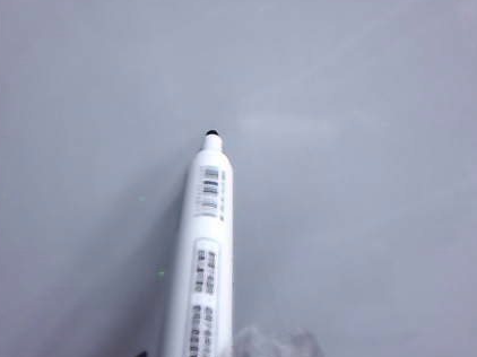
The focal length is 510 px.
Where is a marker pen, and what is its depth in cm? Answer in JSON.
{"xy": [200, 289], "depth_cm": 11.4}
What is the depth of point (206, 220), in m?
0.13
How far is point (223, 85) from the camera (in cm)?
16.9
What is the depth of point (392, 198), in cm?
17.1
